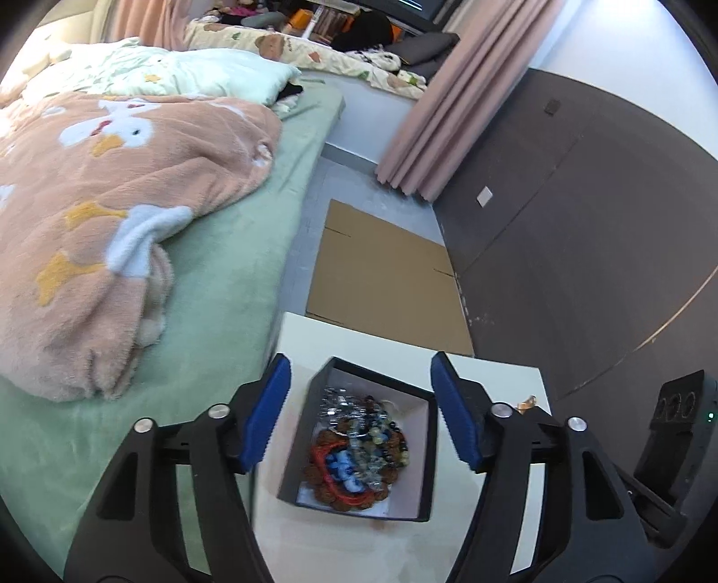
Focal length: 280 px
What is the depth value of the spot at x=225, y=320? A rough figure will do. 25 cm
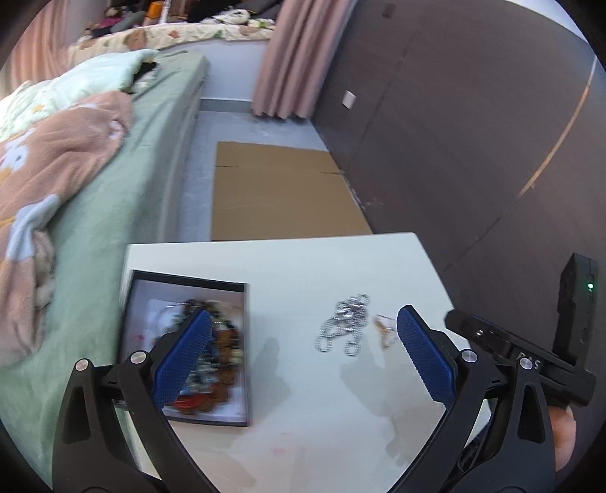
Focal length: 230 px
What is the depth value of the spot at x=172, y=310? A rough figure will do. 20 cm
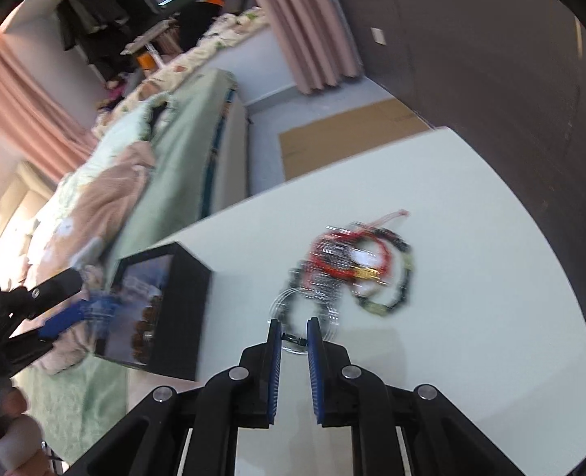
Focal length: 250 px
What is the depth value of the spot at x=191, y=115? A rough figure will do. 73 cm
